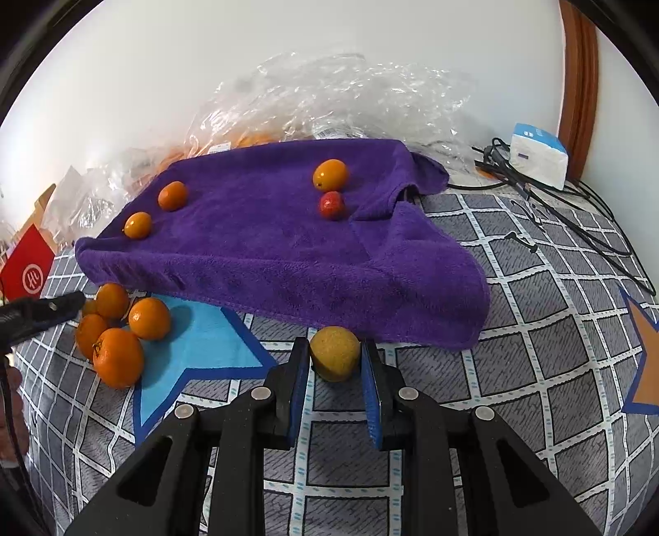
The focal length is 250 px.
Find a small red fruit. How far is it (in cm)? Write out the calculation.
Pixel: (333, 207)
Endpoints: (318, 205), (344, 205)
Apparent size = 344 − 318 = 26 px
True size ≈ 2.0 cm
Depth = focal length × true size ÷ apparent size = 250 × 2.0 ÷ 26 = 19.2 cm
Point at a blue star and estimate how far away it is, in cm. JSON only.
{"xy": [209, 343], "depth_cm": 14.5}
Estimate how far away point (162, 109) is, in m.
0.343
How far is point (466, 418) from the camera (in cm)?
6.5
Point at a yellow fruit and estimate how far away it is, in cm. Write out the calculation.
Pixel: (335, 346)
Endpoints: (335, 326), (335, 381)
Apparent size = 381 − 326 = 55 px
True size ≈ 2.5 cm
Depth = focal length × true size ÷ apparent size = 250 × 2.5 ÷ 55 = 11.4 cm
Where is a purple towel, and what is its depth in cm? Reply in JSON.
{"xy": [250, 243], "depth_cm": 19.7}
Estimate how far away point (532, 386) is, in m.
0.097
